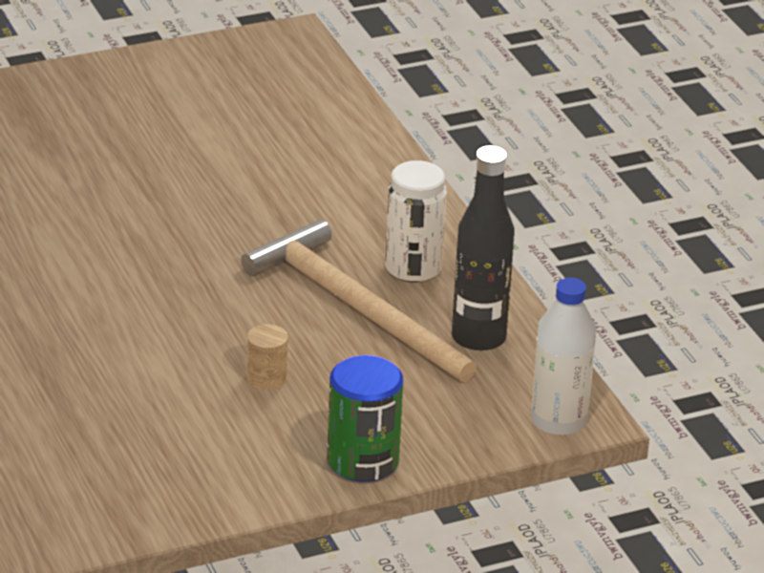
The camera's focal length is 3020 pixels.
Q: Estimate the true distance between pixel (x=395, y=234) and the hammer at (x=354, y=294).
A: 0.08 metres
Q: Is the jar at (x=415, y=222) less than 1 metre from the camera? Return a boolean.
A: false
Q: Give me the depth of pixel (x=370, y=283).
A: 3.33 metres
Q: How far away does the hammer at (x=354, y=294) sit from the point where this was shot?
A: 3.28 metres
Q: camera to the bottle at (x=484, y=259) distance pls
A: 3.17 metres
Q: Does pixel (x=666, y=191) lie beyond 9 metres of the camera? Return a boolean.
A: false
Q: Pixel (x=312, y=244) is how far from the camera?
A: 3.37 metres
